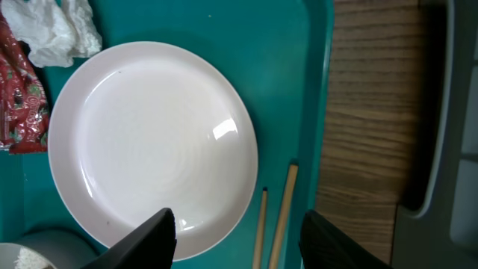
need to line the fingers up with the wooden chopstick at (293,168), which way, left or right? Right.
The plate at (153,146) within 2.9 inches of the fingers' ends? Nope.
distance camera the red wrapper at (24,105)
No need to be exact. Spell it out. Nine inches.
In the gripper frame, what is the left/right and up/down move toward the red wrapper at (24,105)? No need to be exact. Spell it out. Left: eight inches / up: zero inches.
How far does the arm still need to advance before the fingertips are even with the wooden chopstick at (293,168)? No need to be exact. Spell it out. Four inches.
